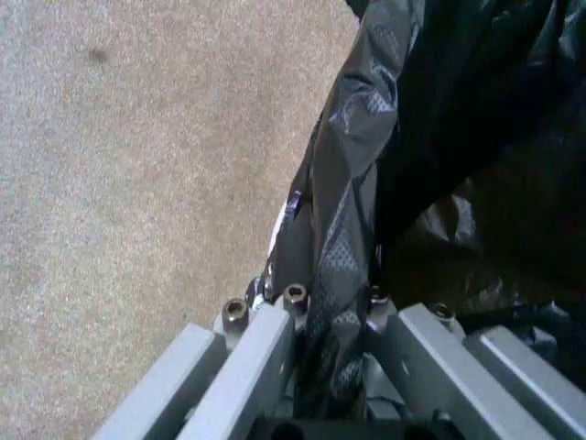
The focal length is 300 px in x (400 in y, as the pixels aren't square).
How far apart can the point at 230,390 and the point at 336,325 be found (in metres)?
0.036

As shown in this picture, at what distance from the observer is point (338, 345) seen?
0.287 feet

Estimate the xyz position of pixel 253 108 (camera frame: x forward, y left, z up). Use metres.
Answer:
(0.473, 0.062, 0.136)

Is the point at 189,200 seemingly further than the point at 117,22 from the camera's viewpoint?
Yes

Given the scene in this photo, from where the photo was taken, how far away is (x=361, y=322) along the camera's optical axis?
0.293ft

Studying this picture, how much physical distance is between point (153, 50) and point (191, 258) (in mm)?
220

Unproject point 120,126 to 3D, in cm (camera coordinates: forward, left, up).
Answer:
(37.2, 21.7, 9.0)

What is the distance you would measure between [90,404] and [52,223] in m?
0.185

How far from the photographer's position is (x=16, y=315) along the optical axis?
335 mm

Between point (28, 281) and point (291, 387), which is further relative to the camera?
point (28, 281)

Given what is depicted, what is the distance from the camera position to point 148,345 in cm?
42.2

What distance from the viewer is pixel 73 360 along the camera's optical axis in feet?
1.215

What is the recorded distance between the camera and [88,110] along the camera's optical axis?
0.351m

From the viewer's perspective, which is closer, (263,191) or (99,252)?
(99,252)

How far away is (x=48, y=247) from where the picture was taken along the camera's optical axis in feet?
1.129

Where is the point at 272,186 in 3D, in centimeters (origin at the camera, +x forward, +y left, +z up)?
(51.0, 3.3, 4.6)

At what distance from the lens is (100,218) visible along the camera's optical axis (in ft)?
1.217

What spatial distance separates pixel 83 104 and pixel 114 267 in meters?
0.154

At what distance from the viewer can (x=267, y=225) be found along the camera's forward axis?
0.514 meters

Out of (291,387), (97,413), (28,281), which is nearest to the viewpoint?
(291,387)

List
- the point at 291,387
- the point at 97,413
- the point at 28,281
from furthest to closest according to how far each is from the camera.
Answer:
the point at 97,413
the point at 28,281
the point at 291,387

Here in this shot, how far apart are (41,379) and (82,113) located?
9.68 inches

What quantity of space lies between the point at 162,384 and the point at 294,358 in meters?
0.041
